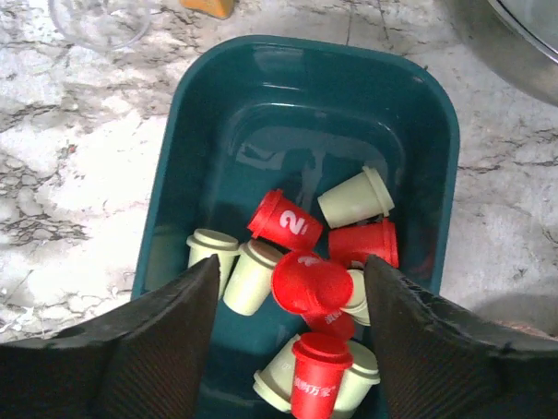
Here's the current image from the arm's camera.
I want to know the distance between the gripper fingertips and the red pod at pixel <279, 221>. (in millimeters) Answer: 84 mm
